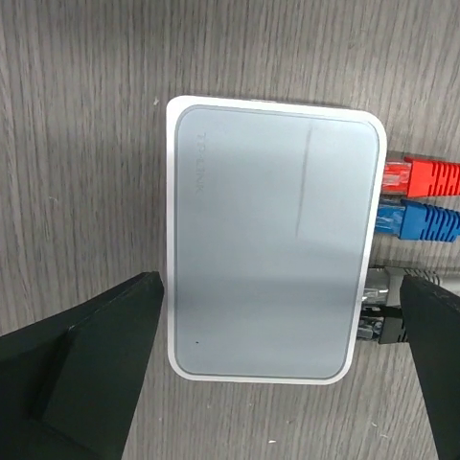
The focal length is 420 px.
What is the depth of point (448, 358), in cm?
10.6
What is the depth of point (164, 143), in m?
0.149
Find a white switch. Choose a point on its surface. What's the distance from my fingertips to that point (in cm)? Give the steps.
Where the fingertips would meet: pixel (278, 282), depth ≈ 14.9 cm
White switch: pixel (274, 251), depth ≈ 14.1 cm
Ahead = object depth − fingertip depth = 14.1 − 14.9 = -0.8 cm
Right of the fingertips ≈ -0.1 cm
Down from the fingertips ≈ -1.1 cm
Distance = √(ahead² + right² + down²) = √((-0.8)² + (-0.1)² + (-1.1)²) = 1.4 cm
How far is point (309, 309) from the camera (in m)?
0.150
